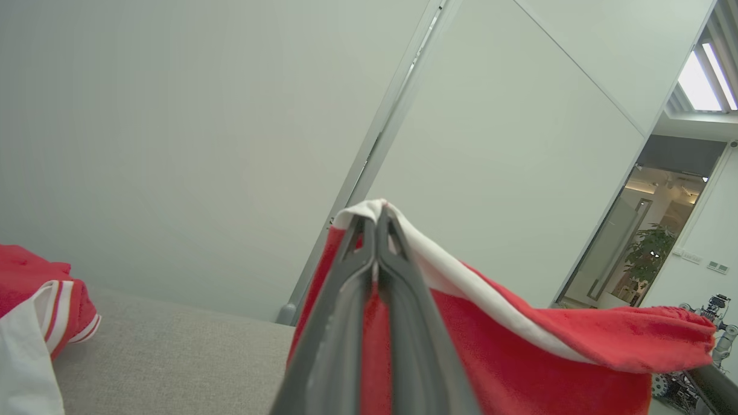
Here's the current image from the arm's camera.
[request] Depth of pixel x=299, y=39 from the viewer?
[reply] About 52.8 cm
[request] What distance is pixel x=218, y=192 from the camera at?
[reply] About 57.6 cm
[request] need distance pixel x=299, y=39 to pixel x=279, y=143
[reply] About 19.8 cm
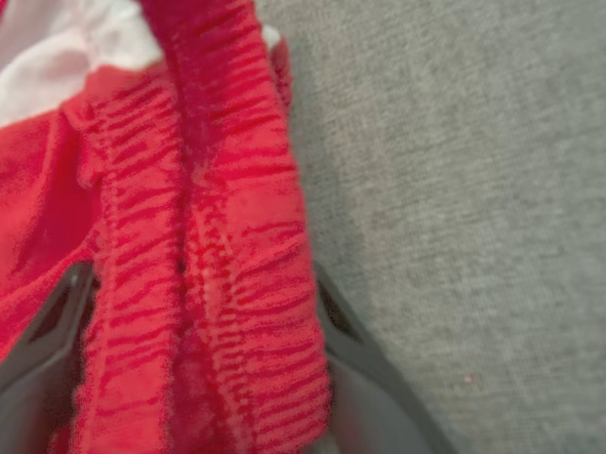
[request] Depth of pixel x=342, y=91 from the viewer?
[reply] About 10.6 cm
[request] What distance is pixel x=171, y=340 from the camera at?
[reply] About 7.8 cm
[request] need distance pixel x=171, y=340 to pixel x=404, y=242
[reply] About 4.3 cm
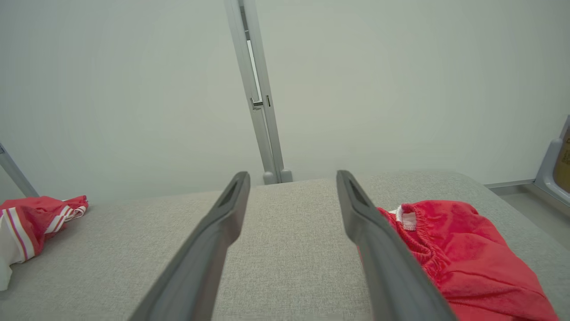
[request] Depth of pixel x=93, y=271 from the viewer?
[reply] About 29.8 cm
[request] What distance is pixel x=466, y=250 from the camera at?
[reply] About 22.8 cm
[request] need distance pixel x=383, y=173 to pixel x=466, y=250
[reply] About 22.4 cm
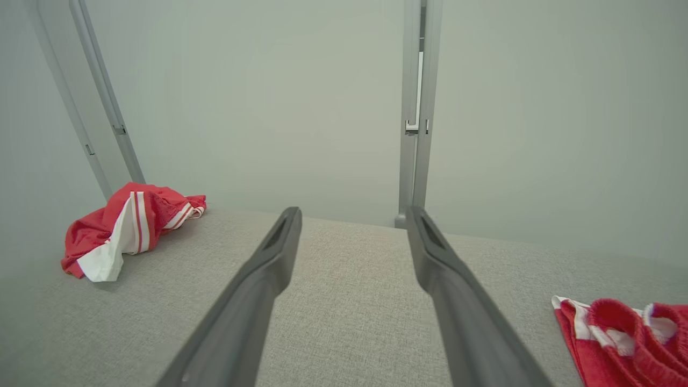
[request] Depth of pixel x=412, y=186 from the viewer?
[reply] About 65.6 cm
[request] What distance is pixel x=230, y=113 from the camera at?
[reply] About 69.3 cm
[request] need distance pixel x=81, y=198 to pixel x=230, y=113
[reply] About 49.8 cm
